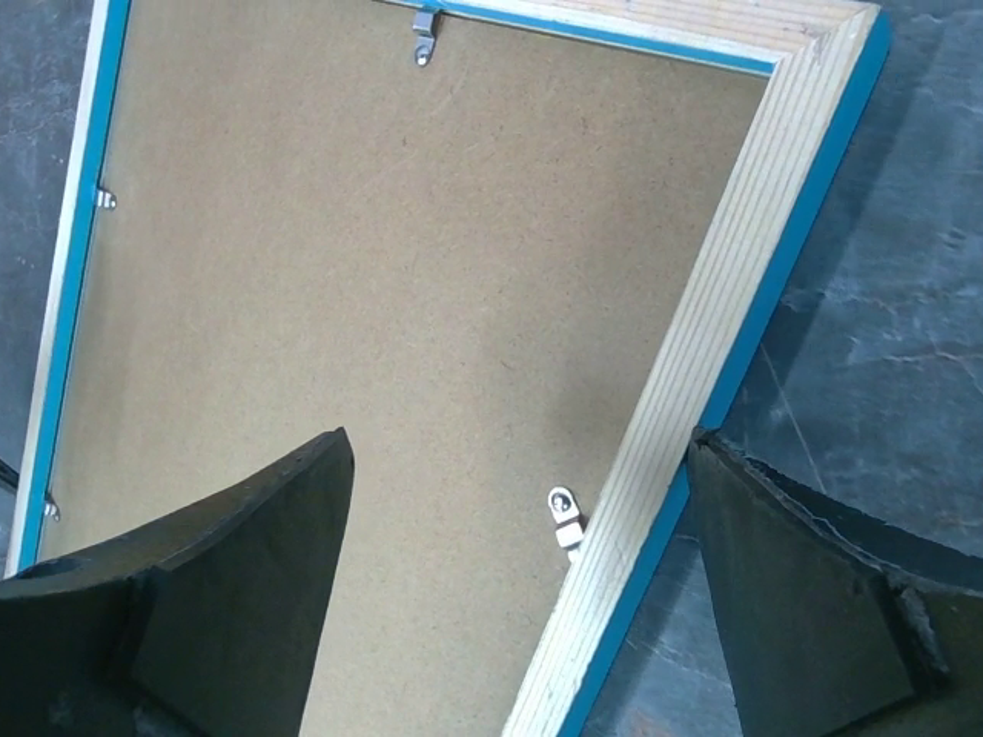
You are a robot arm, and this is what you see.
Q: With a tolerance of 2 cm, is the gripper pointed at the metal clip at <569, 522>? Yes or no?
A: no
